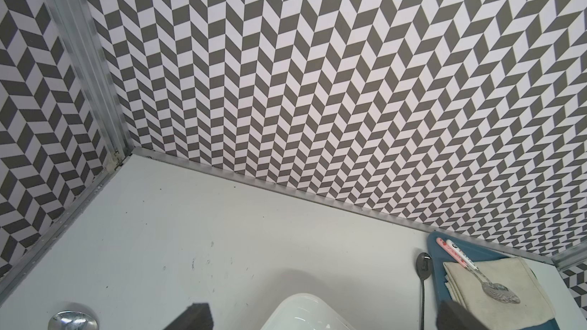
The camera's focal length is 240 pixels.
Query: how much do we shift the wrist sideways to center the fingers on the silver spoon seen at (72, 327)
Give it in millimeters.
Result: left: 307 mm
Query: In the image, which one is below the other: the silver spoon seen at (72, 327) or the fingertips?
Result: the silver spoon seen at (72, 327)
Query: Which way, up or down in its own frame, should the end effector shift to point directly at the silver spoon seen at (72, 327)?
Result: down
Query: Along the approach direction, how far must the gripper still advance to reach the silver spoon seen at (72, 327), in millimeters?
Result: 126 mm
